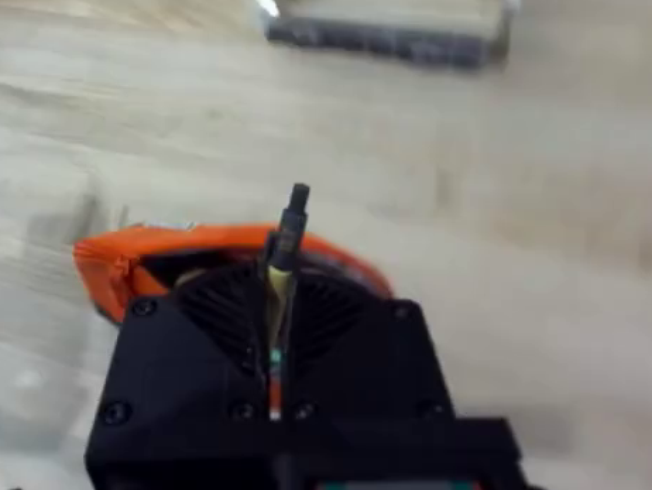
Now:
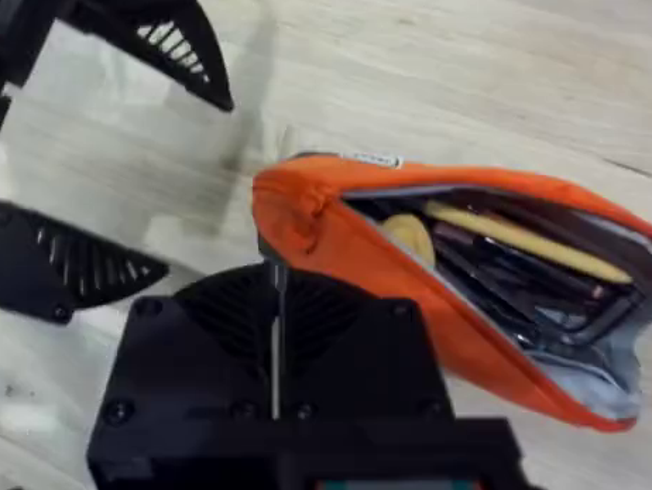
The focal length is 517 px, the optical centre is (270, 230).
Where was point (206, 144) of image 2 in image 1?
[59, 227]
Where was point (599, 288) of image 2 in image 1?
hidden
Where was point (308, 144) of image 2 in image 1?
[138, 218]
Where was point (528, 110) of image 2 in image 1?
[310, 174]
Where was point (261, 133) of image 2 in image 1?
[104, 213]
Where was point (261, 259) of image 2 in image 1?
[103, 316]
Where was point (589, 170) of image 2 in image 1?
[357, 216]
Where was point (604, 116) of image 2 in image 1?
[367, 173]
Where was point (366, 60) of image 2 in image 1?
[185, 147]
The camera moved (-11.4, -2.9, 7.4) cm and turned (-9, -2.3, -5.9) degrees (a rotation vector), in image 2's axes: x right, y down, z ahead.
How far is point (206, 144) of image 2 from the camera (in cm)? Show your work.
In image 1: (59, 227)
Lens distortion: small
Corrected for the turn = (59, 227) rotated by (9, 2.3, 5.9) degrees = (85, 125)
Disparity in x = 85 − 206 = -121 px
Pixels from centre = 85 − 270 = -185 px
Depth = (focal length × move right − pixels from centre × move ahead) / disparity = (517 × (-11.4) − (-185) × 7.4) / (-121) = (-5893.8 − (-1369)) / (-121) = -4524.8 / (-121) = 37.4 cm
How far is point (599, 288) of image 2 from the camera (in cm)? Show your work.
In image 1: hidden, so can't triangulate
Estimated depth ≈ 28.2 cm
